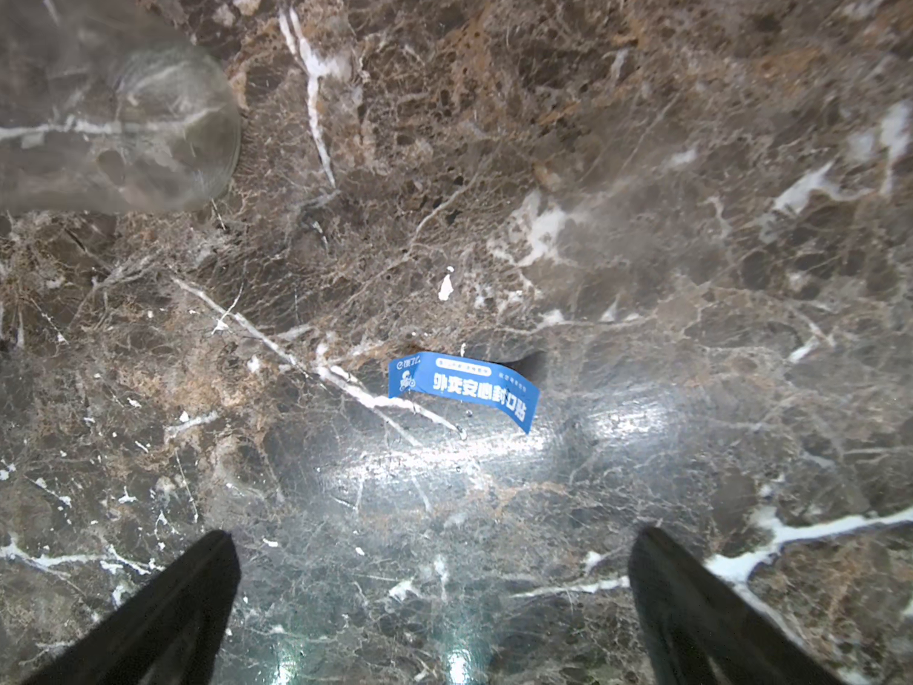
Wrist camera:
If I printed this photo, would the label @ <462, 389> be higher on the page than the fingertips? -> yes
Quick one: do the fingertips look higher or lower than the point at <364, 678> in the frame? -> higher
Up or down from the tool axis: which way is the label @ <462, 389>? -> down
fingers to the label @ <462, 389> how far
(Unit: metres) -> about 0.099m
